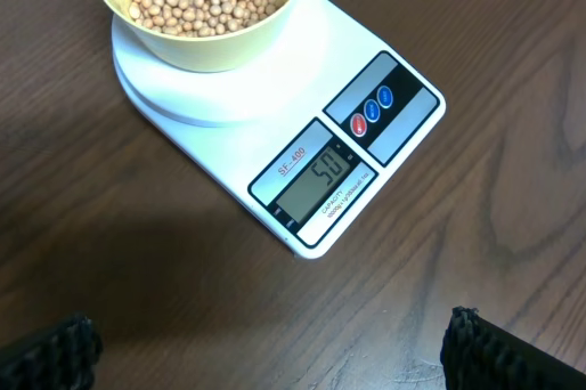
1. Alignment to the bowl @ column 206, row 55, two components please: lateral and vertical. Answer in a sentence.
The planar move that aligns the end effector with the bowl is 4 cm left and 6 cm up.
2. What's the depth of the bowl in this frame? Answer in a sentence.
The camera is separated from the bowl by 21 cm.
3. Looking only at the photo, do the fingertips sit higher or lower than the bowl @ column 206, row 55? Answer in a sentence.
In the photo, the fingertips appear lower than the bowl @ column 206, row 55.
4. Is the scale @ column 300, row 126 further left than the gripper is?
No.
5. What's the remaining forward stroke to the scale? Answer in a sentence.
Along where the gripper points, the separation between its tips and the scale is 17 cm.
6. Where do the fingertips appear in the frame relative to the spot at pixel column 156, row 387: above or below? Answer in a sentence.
The fingertips appear above the spot at pixel column 156, row 387 in the frame.
